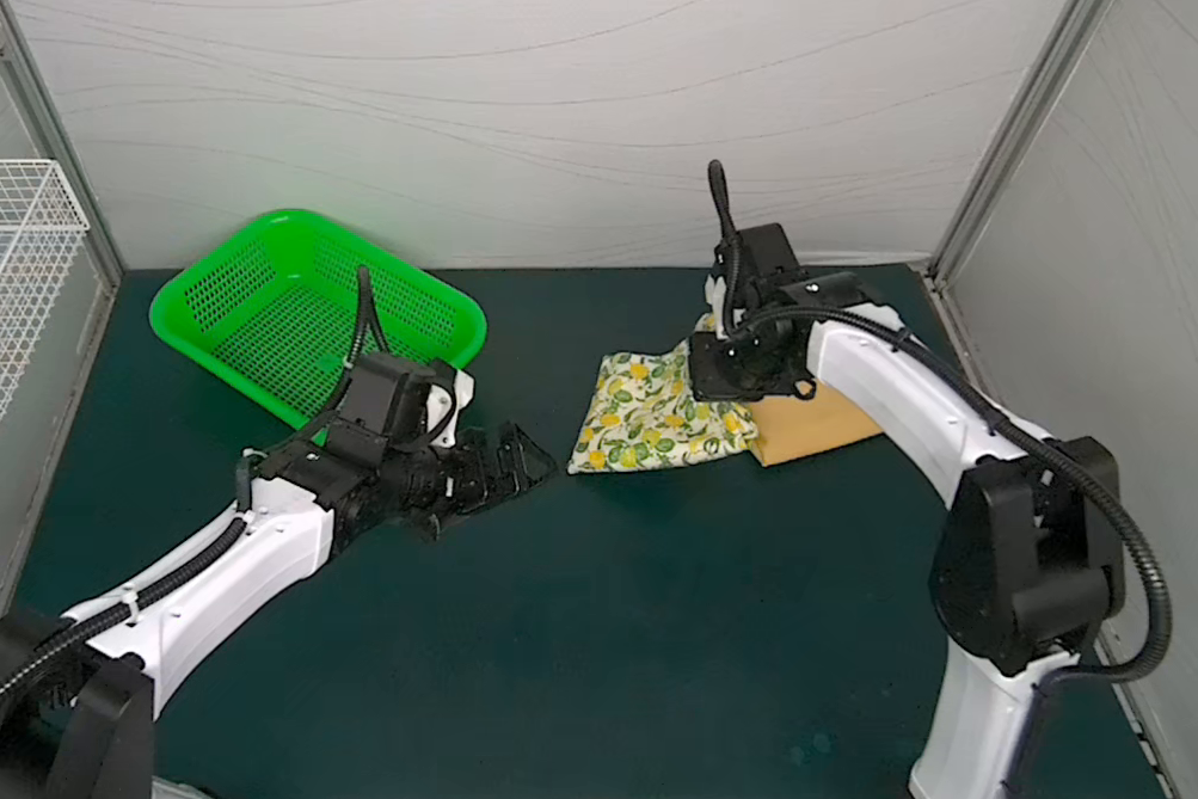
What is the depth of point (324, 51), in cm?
101.1
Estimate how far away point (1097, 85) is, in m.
0.978
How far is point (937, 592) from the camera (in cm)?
57.0
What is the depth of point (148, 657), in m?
0.453
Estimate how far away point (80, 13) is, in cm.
96.7
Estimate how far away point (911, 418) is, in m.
0.587
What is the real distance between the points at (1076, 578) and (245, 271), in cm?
97.3
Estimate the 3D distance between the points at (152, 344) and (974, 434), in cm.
87.2
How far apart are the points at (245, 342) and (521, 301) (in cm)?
37.0
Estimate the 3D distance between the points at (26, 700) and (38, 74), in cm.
80.5
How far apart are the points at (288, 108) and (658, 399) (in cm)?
56.6
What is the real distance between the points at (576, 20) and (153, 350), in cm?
62.4
